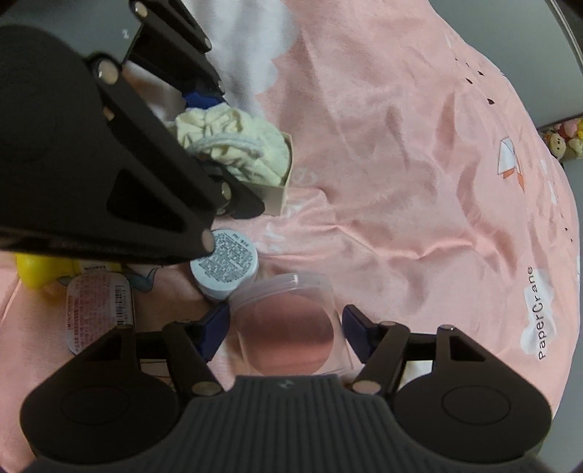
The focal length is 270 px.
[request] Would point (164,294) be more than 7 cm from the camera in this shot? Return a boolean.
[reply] true
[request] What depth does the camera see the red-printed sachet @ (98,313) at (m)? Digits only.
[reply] 0.134
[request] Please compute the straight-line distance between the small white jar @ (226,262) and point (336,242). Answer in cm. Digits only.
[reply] 8.3
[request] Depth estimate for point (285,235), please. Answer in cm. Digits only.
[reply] 18.1
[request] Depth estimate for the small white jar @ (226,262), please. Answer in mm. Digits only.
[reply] 151
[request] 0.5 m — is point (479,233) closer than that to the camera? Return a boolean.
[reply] true
